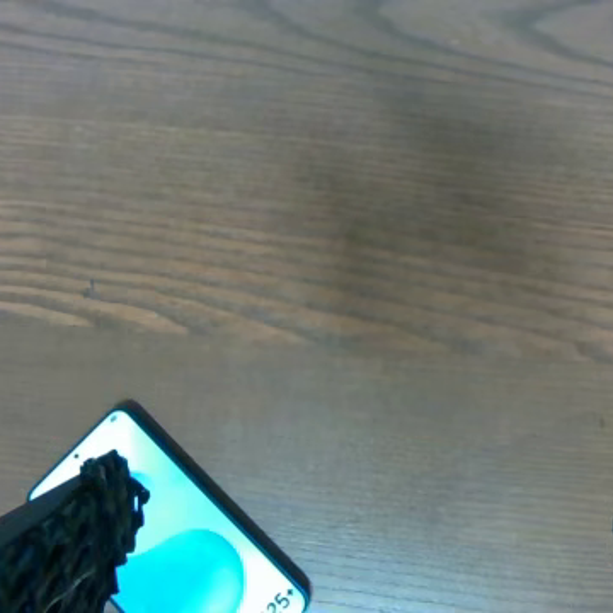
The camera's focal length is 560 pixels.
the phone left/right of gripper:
left
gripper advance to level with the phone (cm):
13.5
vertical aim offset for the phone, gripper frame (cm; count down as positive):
18.7
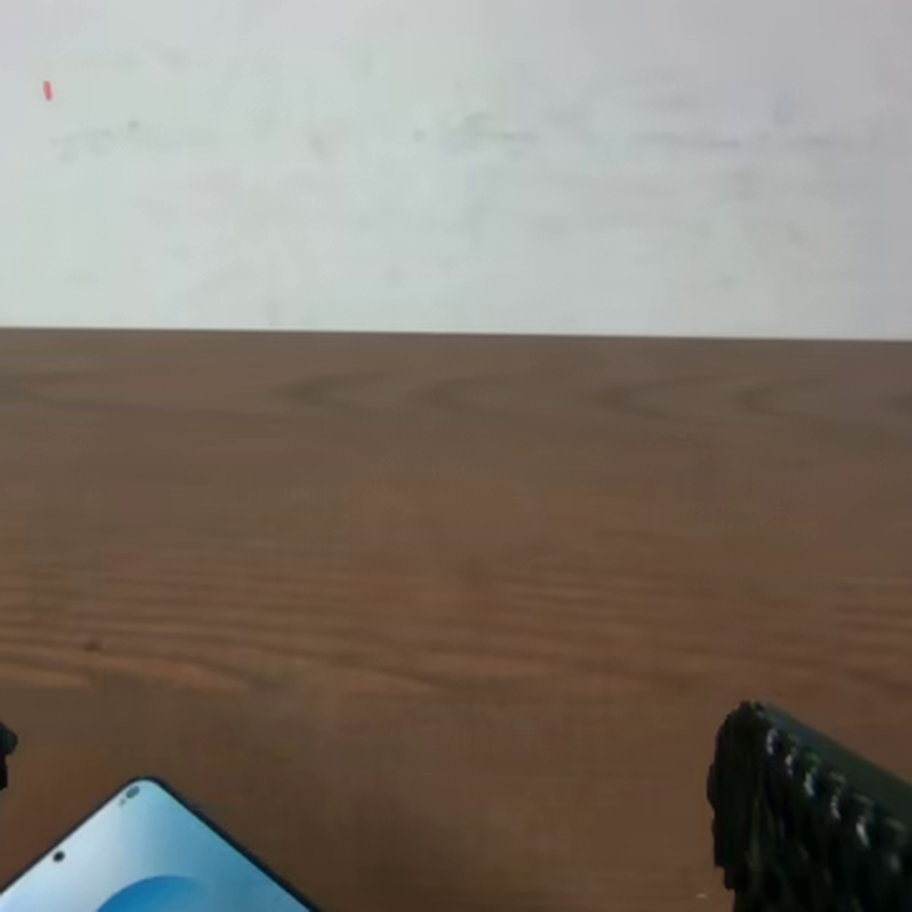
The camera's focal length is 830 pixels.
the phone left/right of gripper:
left
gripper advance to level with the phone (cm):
9.9
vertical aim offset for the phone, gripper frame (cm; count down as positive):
14.9
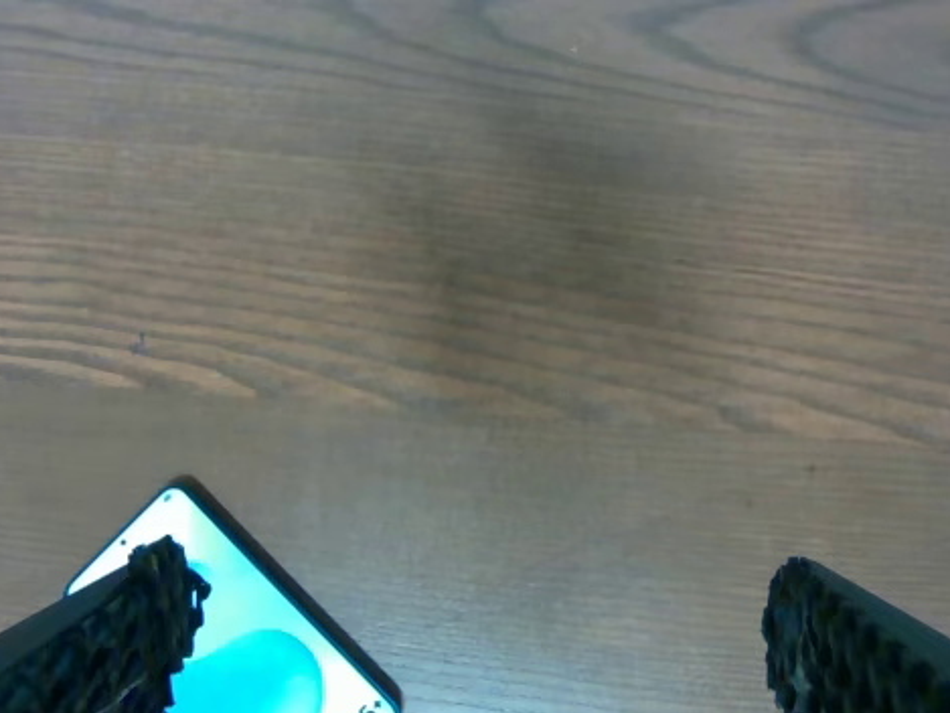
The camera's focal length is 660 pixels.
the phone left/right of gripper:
left
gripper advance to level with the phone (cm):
13.5
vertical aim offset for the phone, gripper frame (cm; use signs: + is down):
18.7
